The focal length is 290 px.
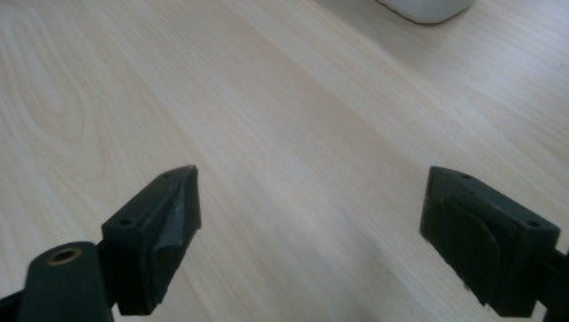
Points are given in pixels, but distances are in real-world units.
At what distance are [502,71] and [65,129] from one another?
0.261 meters

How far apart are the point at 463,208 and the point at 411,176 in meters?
0.071

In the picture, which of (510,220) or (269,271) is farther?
(269,271)

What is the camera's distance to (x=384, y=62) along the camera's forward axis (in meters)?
0.185

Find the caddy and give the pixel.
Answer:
[424, 7]

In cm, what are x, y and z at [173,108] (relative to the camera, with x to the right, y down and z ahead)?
(-6.3, -3.0, 16.6)

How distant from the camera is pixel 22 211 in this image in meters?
0.137

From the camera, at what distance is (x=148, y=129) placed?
159 millimetres

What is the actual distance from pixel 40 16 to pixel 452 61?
0.930 ft

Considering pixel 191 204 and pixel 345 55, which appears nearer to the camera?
pixel 191 204

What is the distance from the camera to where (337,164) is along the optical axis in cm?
14.9

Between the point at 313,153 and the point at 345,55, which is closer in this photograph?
the point at 313,153

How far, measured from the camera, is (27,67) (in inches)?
7.15

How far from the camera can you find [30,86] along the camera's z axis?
174 mm

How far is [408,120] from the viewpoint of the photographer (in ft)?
0.535

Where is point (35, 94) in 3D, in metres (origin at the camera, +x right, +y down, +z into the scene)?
(-0.147, -0.039, 0.171)

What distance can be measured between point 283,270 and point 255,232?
0.021 metres

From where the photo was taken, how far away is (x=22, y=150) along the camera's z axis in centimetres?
15.3
